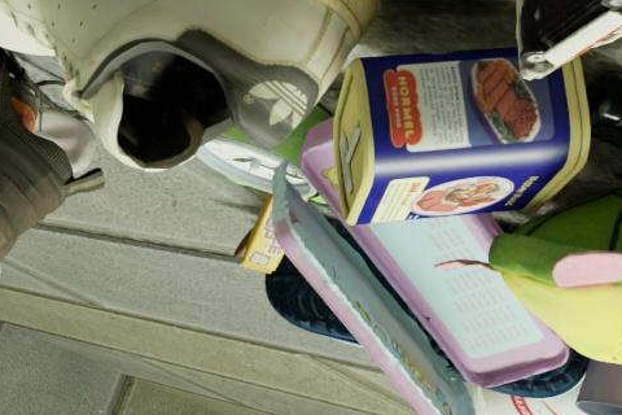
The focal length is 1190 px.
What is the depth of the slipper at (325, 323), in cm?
83.5
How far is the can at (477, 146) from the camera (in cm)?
52.8
